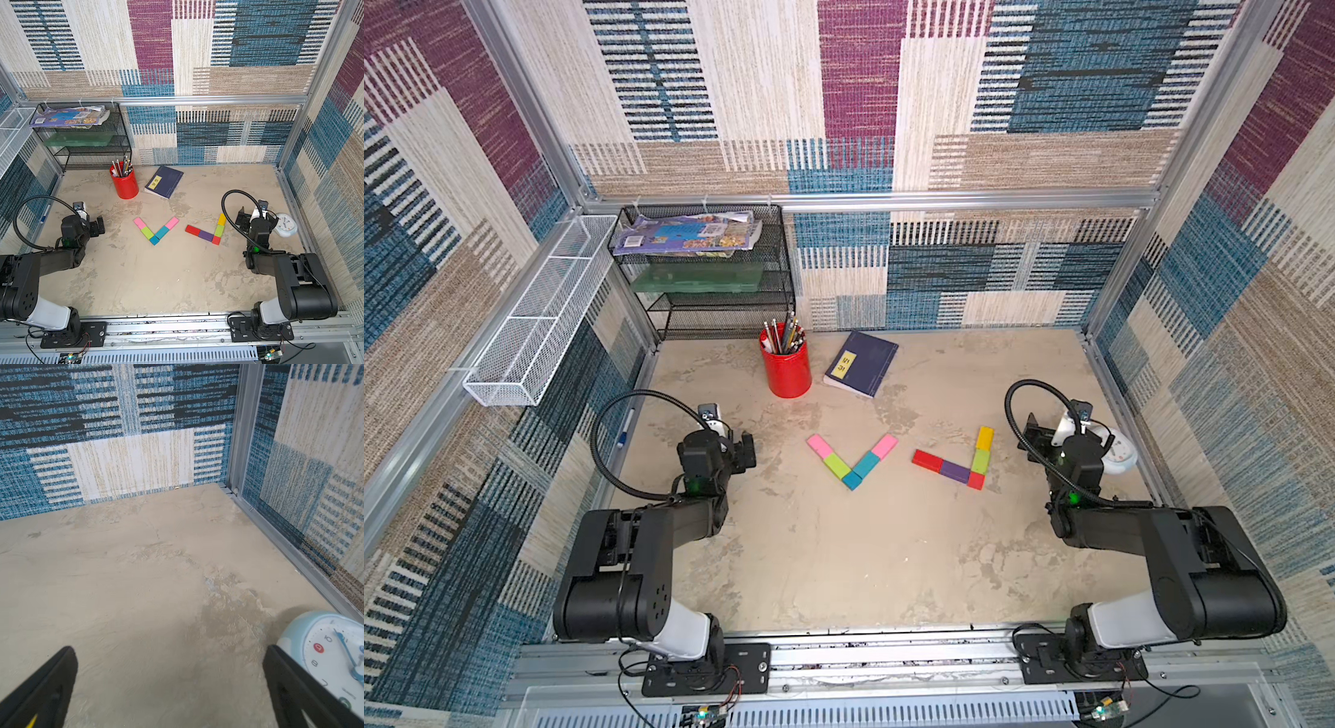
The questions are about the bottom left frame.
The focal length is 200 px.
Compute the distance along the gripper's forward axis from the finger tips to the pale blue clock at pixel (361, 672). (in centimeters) 4.1cm along the approach axis.
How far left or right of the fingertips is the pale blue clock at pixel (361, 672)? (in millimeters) Roughly 151mm to the right.
